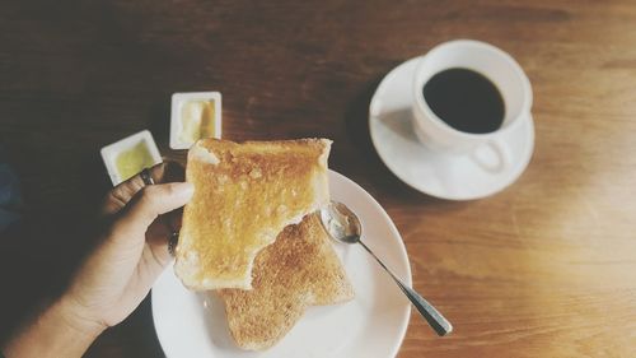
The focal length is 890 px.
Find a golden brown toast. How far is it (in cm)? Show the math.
Location: (244, 204)
Edges: (178, 275), (308, 139)
Span in pixels = √((308 - 178)² + (275 - 139)²) = 188 px
Actual span ≈ 14.2 cm
Distance = focal length · actual span / span in pixels = 890 · 14.2 / 188 = 67.2 cm
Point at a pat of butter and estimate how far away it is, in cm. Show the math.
Location: (130, 156)
Edges: (106, 168), (154, 143)
Span in pixels = √((154 - 106)² + (168 - 143)²) = 54 px
Actual span ≈ 4.5 cm
Distance = focal length · actual span / span in pixels = 890 · 4.5 / 54 = 74.2 cm
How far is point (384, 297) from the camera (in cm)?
69.6
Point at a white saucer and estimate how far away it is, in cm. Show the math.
Location: (430, 161)
Edges: (369, 112), (509, 184)
Span in pixels = √((509 - 369)² + (184 - 112)²) = 157 px
Actual span ≈ 13.1 cm
Distance = focal length · actual span / span in pixels = 890 · 13.1 / 157 = 74.3 cm
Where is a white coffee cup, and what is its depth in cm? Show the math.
Location: (492, 71)
Edges: (467, 40), (480, 166)
Span in pixels = √((480 - 467)² + (166 - 40)²) = 127 px
Actual span ≈ 10.2 cm
Distance = focal length · actual span / span in pixels = 890 · 10.2 / 127 = 71.5 cm
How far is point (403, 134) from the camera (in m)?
0.749
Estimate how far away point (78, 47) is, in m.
0.774
